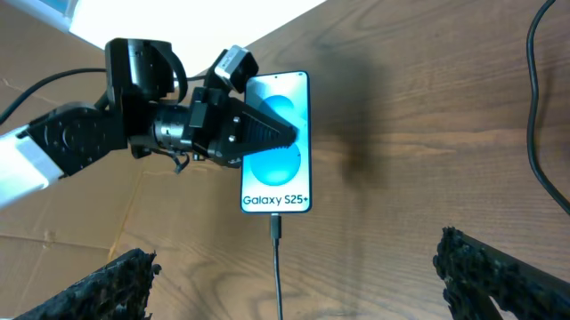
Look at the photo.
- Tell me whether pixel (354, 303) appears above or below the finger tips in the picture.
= below
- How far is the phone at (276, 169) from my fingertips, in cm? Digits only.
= 20.2
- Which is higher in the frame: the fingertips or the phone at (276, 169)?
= the phone at (276, 169)
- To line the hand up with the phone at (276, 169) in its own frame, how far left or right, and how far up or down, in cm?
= left 0.7 and down 6.1
